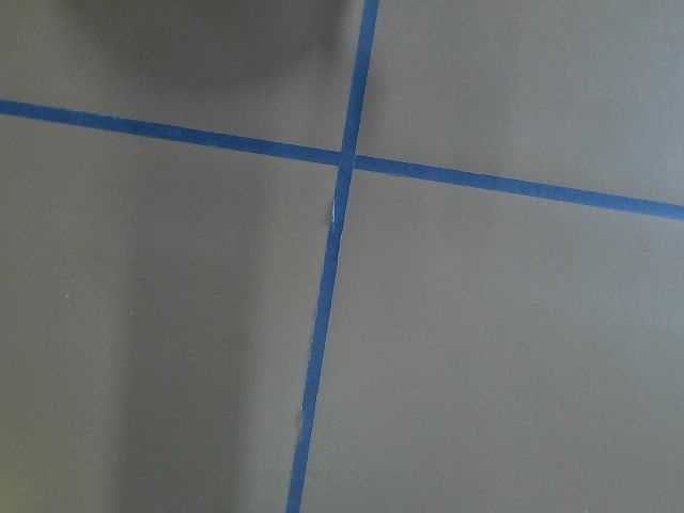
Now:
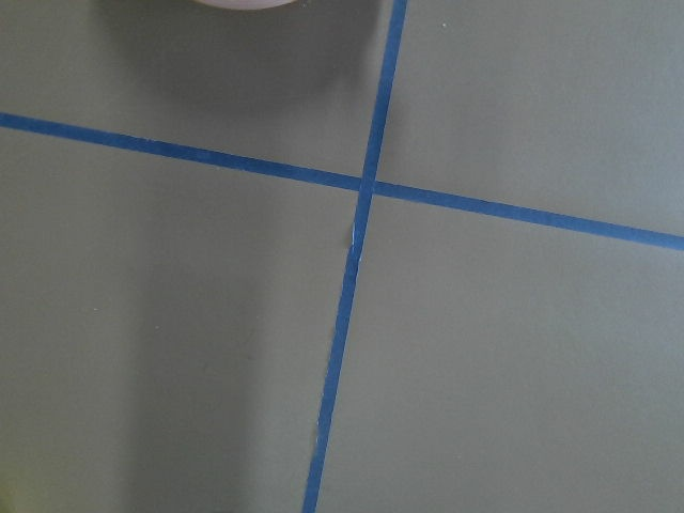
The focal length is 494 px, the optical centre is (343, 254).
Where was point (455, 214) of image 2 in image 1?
[440, 187]
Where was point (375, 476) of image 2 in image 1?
[363, 460]
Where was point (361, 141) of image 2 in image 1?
[339, 113]
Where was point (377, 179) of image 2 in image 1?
[357, 152]
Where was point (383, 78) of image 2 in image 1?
[360, 46]
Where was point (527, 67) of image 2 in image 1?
[512, 30]
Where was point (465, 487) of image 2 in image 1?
[456, 470]
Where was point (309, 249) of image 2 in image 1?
[288, 228]
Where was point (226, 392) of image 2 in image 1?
[206, 378]
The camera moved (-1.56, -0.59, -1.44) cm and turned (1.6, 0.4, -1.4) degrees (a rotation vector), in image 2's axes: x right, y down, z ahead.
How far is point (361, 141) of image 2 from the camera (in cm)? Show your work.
In image 1: (339, 113)
Lens distortion: small
With the camera's turn undone = (339, 113) rotated by (-1.6, -0.4, 1.4) degrees = (339, 128)
Parallax in x = 339 - 361 = -22 px
Pixels from centre = 339 - 343 = -4 px
Depth = (focal length · move right - pixels from centre · move ahead) / parallax = (494 · (-1.56) - (-4) · (-1.44)) / (-22) = (-770.64 - 5.76) / (-22) = -776.4 / (-22) = 35.3 cm
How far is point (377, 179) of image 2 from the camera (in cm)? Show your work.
In image 1: (357, 152)
Lens distortion: small
With the camera's turn undone = (357, 152) rotated by (-1.6, -0.4, 1.4) degrees = (356, 167)
Parallax in x = 356 - 377 = -21 px
Pixels from centre = 356 - 343 = 13 px
Depth = (focal length · move right - pixels from centre · move ahead) / parallax = (494 · (-1.56) - 13 · (-1.44)) / (-21) = (-770.64 - (-18.72)) / (-21) = -751.92 / (-21) = 35.8 cm
